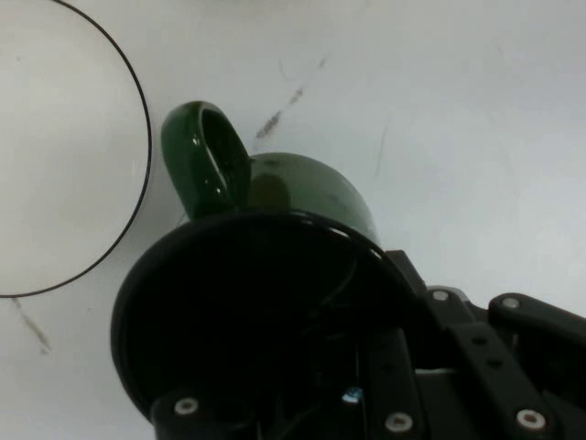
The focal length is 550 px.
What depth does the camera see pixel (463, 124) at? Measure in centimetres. 32.8 cm
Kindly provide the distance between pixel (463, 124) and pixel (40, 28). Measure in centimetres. 26.0 cm
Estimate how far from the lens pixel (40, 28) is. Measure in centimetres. 33.7 cm
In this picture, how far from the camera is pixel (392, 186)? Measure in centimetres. 33.3 cm
